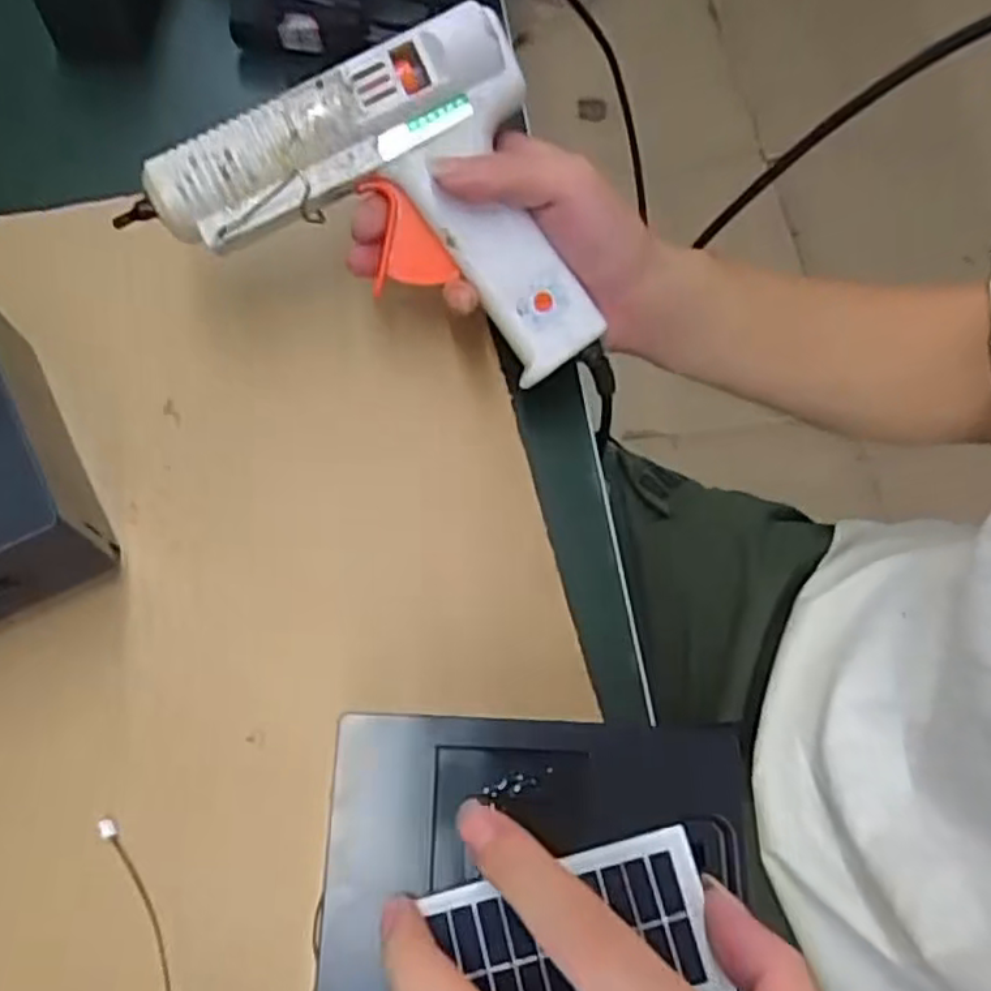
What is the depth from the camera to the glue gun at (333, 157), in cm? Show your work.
Edges: (131, 213), (505, 26)
Physical span across the view ~ 19.4 cm
Span in the image = sqrt((505 - 131)**2 + (213 - 26)**2) = 418 px
Focal length ~ 810 px
Distance = focal length * physical span / span in the image = 810 * 19.4 / 418 = 37.6 cm
